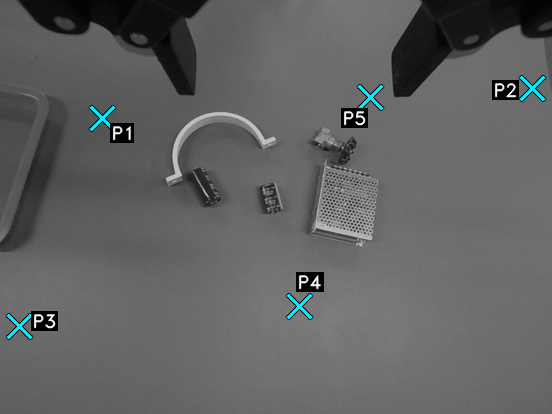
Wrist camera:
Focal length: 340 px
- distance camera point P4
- That's 54.4 cm.
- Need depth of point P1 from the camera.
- About 57.3 cm.
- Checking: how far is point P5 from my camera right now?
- Maybe 66.2 cm.
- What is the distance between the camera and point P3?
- 48.0 cm, roughly.
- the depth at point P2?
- I'd estimate 72.7 cm.
